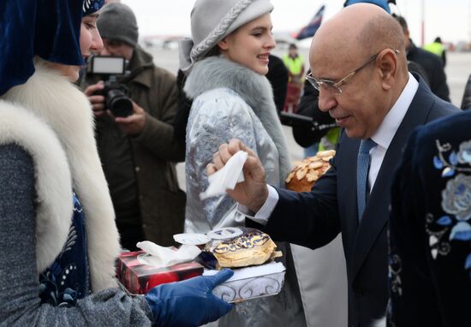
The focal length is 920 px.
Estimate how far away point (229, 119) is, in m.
2.171
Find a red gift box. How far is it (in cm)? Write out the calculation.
Position in the image: (151, 273)
Edge pixels: (116, 272), (202, 273)
Span in pixels = √((202 − 116)² + (273 − 272)²) = 86 px
Real span ≈ 15.8 cm
Distance from the camera = focal length × real span / span in pixels = 920 × 15.8 / 86 = 169.0 cm
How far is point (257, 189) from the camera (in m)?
1.880
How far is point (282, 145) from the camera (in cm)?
230.6
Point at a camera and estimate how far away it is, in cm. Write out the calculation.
Position in the image: (112, 83)
Edge pixels: (102, 56), (125, 116)
Span in pixels = √((125 − 102)² + (116 − 56)²) = 64 px
Real span ≈ 19.6 cm
Distance from the camera = focal length × real span / span in pixels = 920 × 19.6 / 64 = 281.8 cm
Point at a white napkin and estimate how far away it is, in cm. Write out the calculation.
Position in the image: (167, 254)
Edge pixels: (139, 258), (198, 254)
Span in pixels = √((198 − 139)² + (258 − 254)²) = 59 px
Real span ≈ 11.3 cm
Distance from the camera = focal length × real span / span in pixels = 920 × 11.3 / 59 = 176.2 cm
